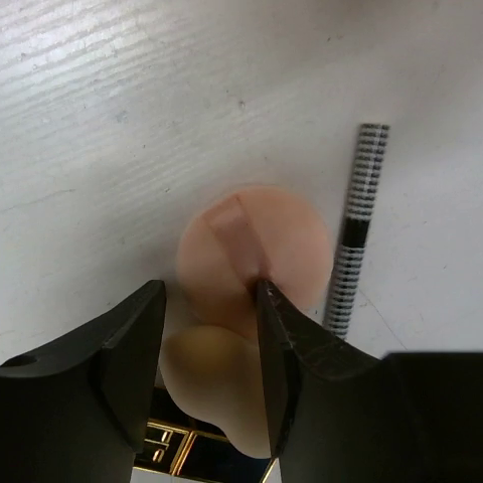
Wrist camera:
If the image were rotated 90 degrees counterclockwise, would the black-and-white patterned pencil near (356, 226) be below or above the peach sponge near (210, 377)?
above

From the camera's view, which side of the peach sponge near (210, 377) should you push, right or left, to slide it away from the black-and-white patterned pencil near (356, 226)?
right

